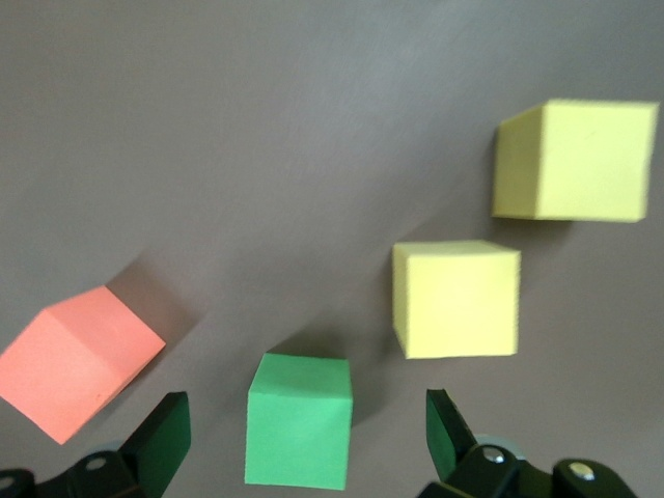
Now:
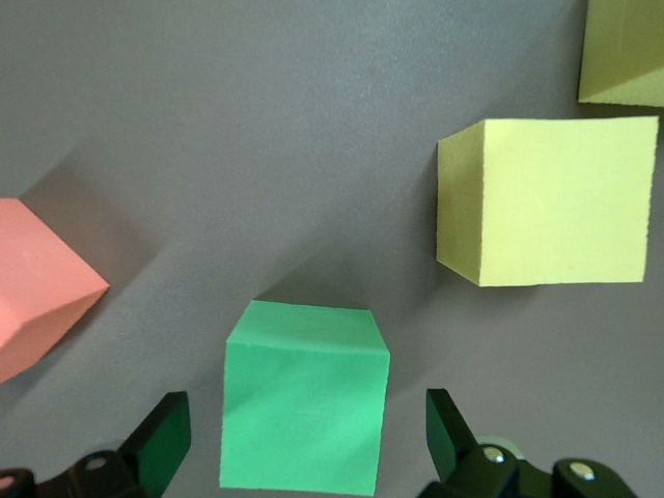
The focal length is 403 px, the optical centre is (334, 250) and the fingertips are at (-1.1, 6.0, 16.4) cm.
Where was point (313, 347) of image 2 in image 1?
[303, 395]
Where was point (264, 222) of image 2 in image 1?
[272, 300]
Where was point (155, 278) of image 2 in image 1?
[197, 338]
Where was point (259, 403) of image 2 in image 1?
[269, 430]
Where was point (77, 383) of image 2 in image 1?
[143, 410]
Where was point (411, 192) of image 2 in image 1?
[375, 278]
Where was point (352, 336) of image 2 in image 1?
[329, 385]
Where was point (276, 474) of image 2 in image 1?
[280, 475]
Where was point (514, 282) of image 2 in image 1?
[430, 355]
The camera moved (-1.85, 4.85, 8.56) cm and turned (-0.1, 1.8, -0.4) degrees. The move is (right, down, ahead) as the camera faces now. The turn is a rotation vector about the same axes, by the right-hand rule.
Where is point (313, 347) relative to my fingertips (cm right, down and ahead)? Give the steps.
Match in image 1: (303, 395)
Lens distortion: small
With the camera's turn undone = (303, 395) rotated by (0.1, -1.8, 0.4) degrees = (289, 394)
Shift in y = 394 − 347 = 47 px
Pixels from centre = 394 − 250 = 144 px
Depth = (focal length × move down − pixels from centre × move ahead) / shift = (403 × 4.85 − 144 × 8.56) / 47 = (1954.55 − 1232.64) / 47 = 721.91 / 47 = 15.4 cm
Right of the camera = (x − centre x) × depth / focal length = (313 − 334) × 15.4 / 403 = -0.8 cm
Down from the camera = (y − centre y) × depth / focal length = (347 − 250) × 15.4 / 403 = 3.7 cm
From the fingertips = (right, down, depth) − fingertips = (-0.8, 3.7, 15.4) − (-1.1, 6.0, 16.4) = (0.3, -2.3, -1.0) cm
Between the fingers? no
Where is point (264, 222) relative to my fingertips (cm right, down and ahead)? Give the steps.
Match in image 1: (272, 300)
Lens distortion: small
With the camera's turn undone = (272, 300) rotated by (0.1, -1.8, 0.4) degrees = (259, 299)
Shift in y = 299 − 222 = 77 px
Pixels from centre = 299 − 250 = 49 px
Depth = (focal length × move down − pixels from centre × move ahead) / shift = (403 × 4.85 − 49 × 8.56) / 77 = (1954.55 − 419.44) / 77 = 1535.11 / 77 = 19.9 cm
Right of the camera = (x − centre x) × depth / focal length = (264 − 334) × 19.9 / 403 = -3.5 cm
Down from the camera = (y − centre y) × depth / focal length = (222 − 250) × 19.9 / 403 = -1.4 cm
From the fingertips = (right, down, depth) − fingertips = (-3.5, -1.4, 19.9) − (-1.1, 6.0, 16.4) = (-2.4, -7.4, 3.5) cm
Between the fingers? no
